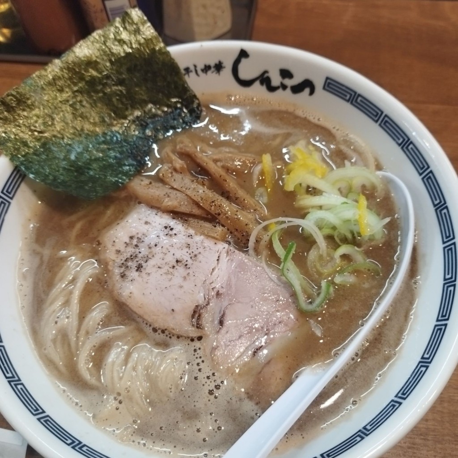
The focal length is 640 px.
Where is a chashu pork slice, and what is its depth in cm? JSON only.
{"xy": [196, 286], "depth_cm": 28.7}
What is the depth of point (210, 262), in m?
0.29
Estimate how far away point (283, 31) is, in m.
0.37
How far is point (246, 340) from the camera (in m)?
0.28
